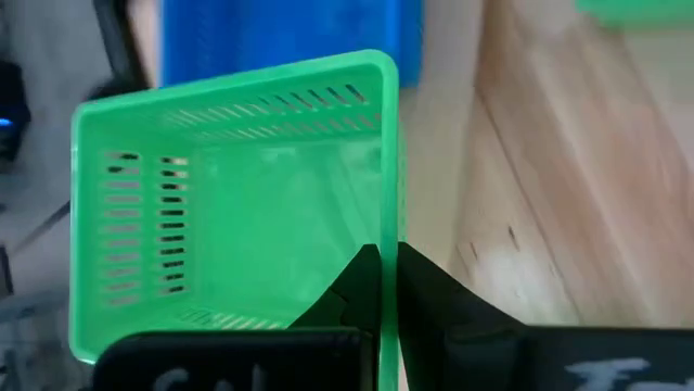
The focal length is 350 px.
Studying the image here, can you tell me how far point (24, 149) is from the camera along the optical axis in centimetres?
239.8

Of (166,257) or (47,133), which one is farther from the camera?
(47,133)

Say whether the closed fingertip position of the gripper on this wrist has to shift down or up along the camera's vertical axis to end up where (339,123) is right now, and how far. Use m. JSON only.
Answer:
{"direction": "up", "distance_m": 0.050}

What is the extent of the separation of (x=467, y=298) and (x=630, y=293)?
6.80 inches

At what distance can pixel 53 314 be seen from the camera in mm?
2257

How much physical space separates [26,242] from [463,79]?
127.31 inches

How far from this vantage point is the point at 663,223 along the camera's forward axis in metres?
0.178

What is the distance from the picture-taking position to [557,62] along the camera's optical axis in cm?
20.2

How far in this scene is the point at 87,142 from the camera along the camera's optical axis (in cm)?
15.1

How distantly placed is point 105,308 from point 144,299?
0.017 m

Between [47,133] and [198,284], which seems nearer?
[198,284]

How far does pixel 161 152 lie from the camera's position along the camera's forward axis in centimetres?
17.9

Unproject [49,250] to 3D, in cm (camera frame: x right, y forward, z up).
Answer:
(-195.7, 225.8, -33.2)

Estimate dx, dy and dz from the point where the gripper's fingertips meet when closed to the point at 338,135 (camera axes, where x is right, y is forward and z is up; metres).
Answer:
(-0.015, 0.050, 0.048)

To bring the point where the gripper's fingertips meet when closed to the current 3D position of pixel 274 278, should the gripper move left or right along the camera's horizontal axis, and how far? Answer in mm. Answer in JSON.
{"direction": "left", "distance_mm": 48}

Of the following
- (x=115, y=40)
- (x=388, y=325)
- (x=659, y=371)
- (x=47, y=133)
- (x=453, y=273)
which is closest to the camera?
(x=659, y=371)

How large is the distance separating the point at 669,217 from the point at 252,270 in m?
0.214

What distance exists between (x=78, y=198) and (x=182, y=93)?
0.230 ft

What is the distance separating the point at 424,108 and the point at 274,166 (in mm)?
95

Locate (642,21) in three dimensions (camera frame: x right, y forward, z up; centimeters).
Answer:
(15.2, 18.1, 9.3)

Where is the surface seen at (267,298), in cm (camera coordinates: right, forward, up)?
(-4.2, 17.6, -5.0)

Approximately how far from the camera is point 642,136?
0.182 m

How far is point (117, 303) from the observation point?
0.524 ft

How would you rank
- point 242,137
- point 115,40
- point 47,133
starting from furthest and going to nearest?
1. point 47,133
2. point 115,40
3. point 242,137

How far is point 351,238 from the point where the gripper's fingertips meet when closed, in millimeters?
53

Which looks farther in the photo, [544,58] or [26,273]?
[26,273]

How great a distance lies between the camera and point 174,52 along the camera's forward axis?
0.209 m
